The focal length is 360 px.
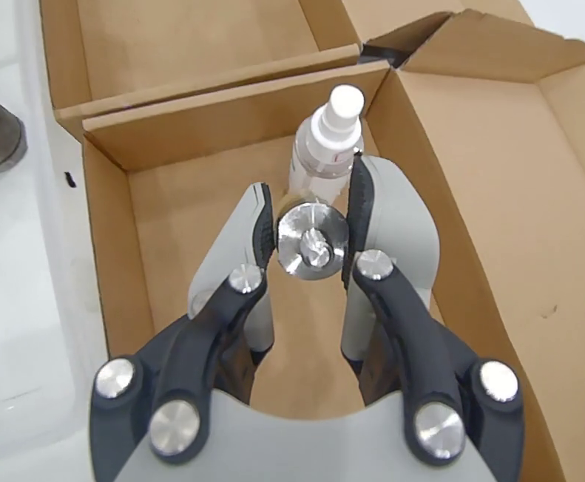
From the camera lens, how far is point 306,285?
27.5cm

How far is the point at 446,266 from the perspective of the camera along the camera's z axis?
0.822 feet

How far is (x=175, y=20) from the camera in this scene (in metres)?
0.31

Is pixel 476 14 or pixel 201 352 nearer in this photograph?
pixel 201 352

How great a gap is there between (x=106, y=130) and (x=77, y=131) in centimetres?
1.9

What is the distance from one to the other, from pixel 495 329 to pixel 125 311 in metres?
0.23

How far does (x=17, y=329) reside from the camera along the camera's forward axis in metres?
0.27

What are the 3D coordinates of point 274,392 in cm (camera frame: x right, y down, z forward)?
(-1.4, 10.4, 26.2)

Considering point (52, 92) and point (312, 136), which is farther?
point (52, 92)

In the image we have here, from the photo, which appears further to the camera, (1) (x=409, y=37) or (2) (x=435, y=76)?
(2) (x=435, y=76)

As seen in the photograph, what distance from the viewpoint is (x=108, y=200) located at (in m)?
0.24

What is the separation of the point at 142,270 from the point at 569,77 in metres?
0.44

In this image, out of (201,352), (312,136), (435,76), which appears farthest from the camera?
(435,76)

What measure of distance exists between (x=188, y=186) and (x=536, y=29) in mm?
311

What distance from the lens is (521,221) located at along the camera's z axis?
9.56 inches

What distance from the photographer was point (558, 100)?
1.044 ft

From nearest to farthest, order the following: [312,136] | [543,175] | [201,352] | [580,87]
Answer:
[201,352] → [312,136] → [543,175] → [580,87]

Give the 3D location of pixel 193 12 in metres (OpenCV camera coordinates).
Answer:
(-0.096, -0.213, 0.309)

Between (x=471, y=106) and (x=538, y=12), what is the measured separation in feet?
4.47

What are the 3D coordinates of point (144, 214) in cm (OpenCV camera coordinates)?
(-11.3, -2.0, 27.7)

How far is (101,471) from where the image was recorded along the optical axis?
0.222ft

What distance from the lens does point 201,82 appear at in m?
0.23

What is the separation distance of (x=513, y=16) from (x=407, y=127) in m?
0.26
